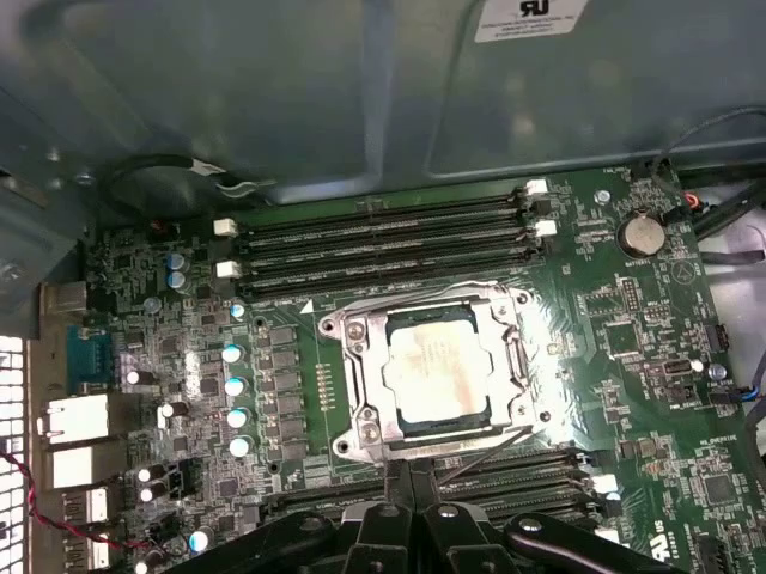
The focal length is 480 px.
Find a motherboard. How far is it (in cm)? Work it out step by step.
Position in the image: (269, 353)
Opposite edges: (69, 371), (730, 369)
Span in the image = √((730 - 69)² + (371 - 369)²) = 661 px
Physical span ≈ 31.0 cm
Distance = focal length × physical span / span in the image = 480 × 31.0 / 661 = 22.5 cm
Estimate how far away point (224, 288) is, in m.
0.217
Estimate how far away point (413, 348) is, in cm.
22.0
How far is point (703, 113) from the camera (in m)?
0.210
